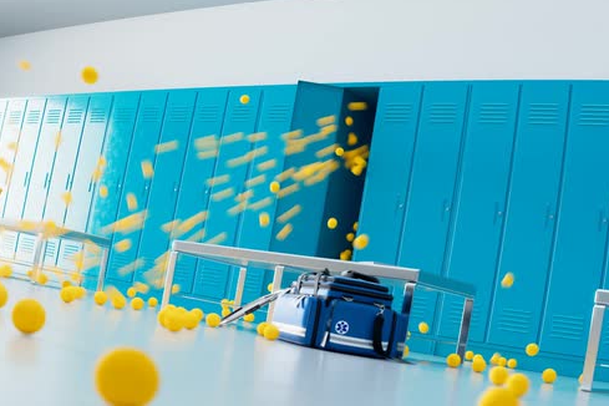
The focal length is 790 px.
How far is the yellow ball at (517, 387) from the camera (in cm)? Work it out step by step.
Endpoints: (508, 376), (527, 392)
Real size ≈ 5.7 cm
Apparent size = √((527 - 508)² + (392 - 376)²) = 25 px
Depth = focal length × real size / apparent size = 790 × 5.7 / 25 = 180.1 cm
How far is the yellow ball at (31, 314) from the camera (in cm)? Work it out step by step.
Endpoints: (28, 298), (28, 334)
Real size ≈ 6.5 cm
Apparent size = 334 - 298 = 36 px
Depth = focal length × real size / apparent size = 790 × 6.5 / 36 = 142.6 cm
